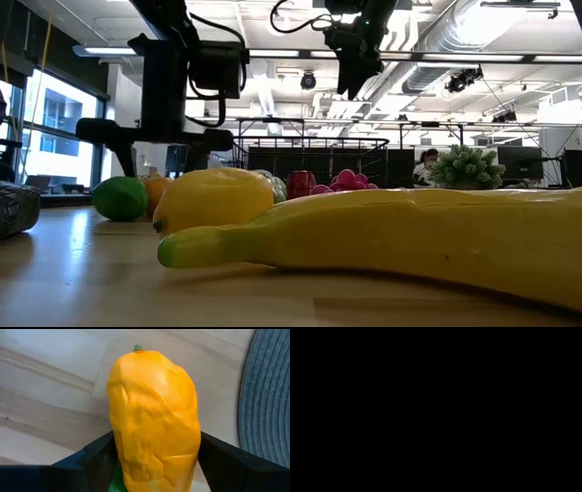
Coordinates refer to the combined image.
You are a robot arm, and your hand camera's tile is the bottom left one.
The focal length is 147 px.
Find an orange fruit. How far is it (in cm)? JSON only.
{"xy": [154, 420], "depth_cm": 7.5}
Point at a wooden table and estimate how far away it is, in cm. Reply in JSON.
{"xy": [50, 397], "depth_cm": 12.4}
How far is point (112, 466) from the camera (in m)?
0.089
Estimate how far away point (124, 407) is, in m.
0.075
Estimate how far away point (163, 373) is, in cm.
7.5
